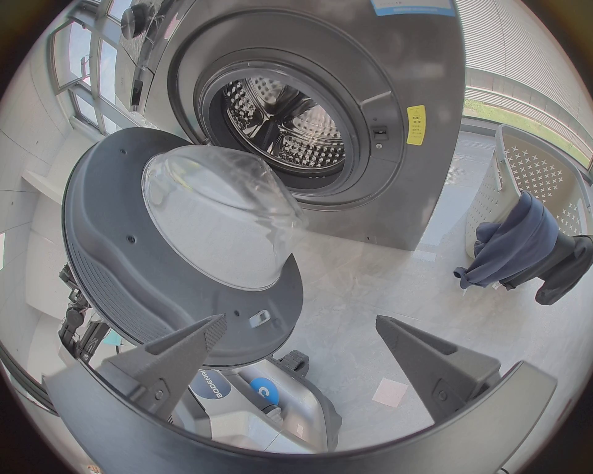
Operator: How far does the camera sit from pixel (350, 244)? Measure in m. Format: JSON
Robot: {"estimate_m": 0.613}
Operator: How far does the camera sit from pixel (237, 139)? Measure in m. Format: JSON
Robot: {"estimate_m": 0.359}
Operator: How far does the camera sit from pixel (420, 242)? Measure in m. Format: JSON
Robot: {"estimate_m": 0.481}
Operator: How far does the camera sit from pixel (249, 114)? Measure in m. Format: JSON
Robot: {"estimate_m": 0.479}
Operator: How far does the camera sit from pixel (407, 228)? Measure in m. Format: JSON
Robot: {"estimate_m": 0.354}
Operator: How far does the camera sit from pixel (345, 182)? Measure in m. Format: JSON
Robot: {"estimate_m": 0.299}
